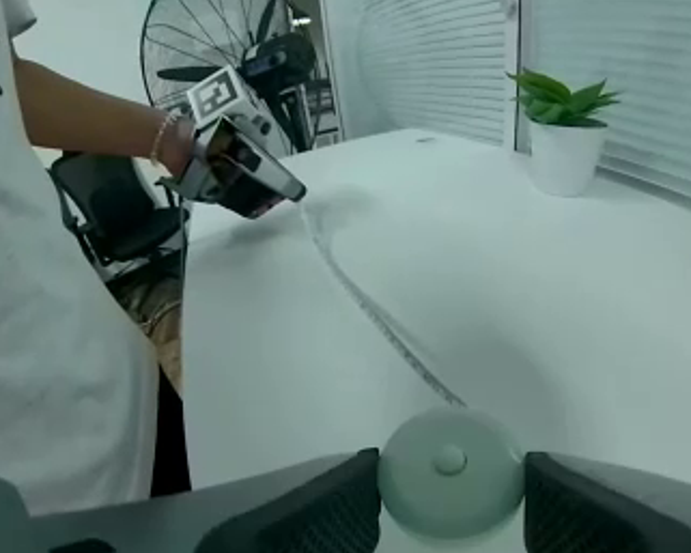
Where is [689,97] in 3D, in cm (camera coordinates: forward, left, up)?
(24.7, -43.4, 26.0)

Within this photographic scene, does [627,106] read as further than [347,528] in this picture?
Yes

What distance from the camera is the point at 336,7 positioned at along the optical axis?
120.5cm

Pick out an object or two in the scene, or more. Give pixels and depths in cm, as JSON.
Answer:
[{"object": "white table", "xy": [659, 321], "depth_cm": 16.6}, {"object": "tape measure", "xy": [448, 474], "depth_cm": 9.0}]

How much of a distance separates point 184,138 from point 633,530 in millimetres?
500

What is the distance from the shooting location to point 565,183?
358 millimetres

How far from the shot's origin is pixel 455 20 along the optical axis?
24.26 inches

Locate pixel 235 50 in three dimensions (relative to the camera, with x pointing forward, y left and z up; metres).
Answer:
(0.960, 0.384, 0.706)

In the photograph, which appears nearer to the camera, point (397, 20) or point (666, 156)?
point (666, 156)

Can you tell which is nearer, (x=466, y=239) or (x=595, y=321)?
(x=595, y=321)

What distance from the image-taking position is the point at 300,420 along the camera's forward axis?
7.82 inches

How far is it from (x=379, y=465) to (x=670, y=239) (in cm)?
37.8

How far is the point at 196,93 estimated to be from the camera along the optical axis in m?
0.392

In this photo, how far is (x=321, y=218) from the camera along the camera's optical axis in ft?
1.501

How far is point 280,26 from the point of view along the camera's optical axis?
105.5 centimetres

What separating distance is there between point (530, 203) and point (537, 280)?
175 millimetres

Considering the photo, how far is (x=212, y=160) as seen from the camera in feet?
1.360

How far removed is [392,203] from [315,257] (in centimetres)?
15.1
